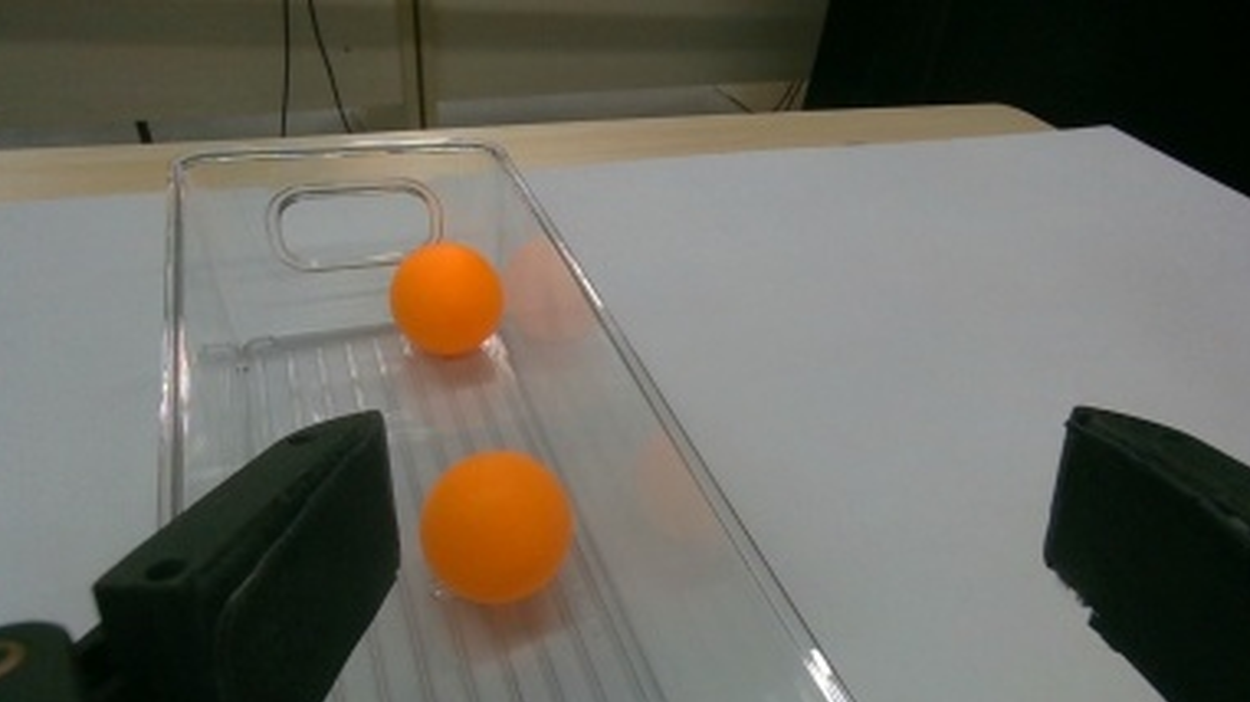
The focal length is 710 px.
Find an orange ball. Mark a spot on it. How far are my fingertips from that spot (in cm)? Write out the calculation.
Where the fingertips would meet: at (710, 441), depth: about 11.4 cm
Orange ball: at (497, 510), depth: about 18.0 cm
Forward = object depth - fingertip depth = 18.0 - 11.4 = 6.6 cm
Right of the fingertips: about -4.8 cm
Down from the fingertips: about 2.2 cm
Distance = sqrt(forward^2 + right^2 + down^2) = sqrt(6.6^2 + (-4.8)^2 + 2.2^2) = 8.5 cm
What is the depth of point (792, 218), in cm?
39.4
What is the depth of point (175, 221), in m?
0.189
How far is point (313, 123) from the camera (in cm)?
133.9
